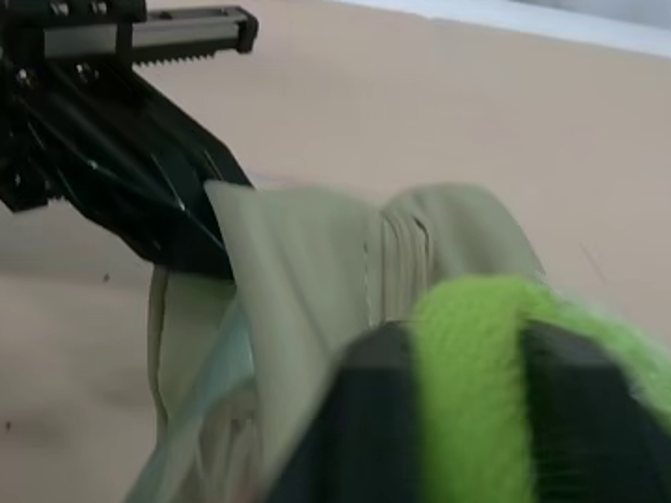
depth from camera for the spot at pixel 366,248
13.9 cm
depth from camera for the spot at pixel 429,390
7.8 cm
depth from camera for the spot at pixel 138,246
16.6 cm
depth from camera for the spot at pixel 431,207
15.1 cm
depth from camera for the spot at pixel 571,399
7.2 cm
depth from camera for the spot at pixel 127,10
19.0 cm
